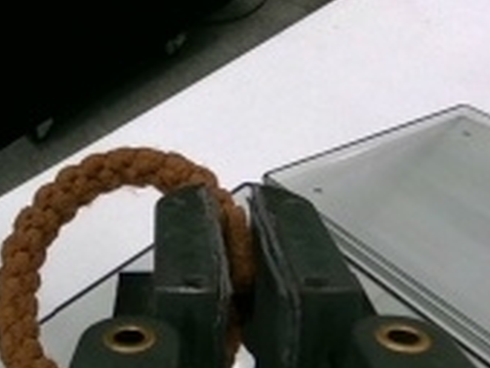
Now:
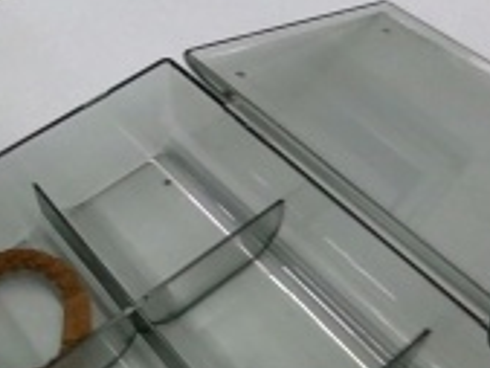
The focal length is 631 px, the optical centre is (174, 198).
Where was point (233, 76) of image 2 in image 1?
[311, 193]
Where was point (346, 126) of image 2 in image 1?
[432, 230]
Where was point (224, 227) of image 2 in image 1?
hidden
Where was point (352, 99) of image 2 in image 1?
[436, 204]
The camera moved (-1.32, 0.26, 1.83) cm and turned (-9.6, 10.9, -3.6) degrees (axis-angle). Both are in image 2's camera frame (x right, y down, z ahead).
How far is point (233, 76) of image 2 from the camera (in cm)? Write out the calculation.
Same point in image 1: (311, 193)
Lens distortion: small
Corrected for the turn = (311, 193) rotated by (9.6, -10.9, 3.6) degrees = (193, 92)
Parallax in x = 193 − 233 = -40 px
Pixels from centre = 193 − 174 = 19 px
Depth = (focal length × move right − pixels from centre × move ahead) / parallax = (631 × (-1.32) − 19 × 1.83) / (-40) = (-832.92 − 34.77) / (-40) = -867.69 / (-40) = 21.7 cm
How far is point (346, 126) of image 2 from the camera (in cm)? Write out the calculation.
Same point in image 1: (432, 230)
Lens distortion: small
Corrected for the turn = (432, 230) rotated by (9.6, -10.9, 3.6) degrees = (302, 137)
Parallax in x = 302 − 346 = -44 px
Pixels from centre = 302 − 174 = 128 px
Depth = (focal length × move right − pixels from centre × move ahead) / parallax = (631 × (-1.32) − 128 × 1.83) / (-44) = (-832.92 − 234.24) / (-44) = -1067.16 / (-44) = 24.3 cm
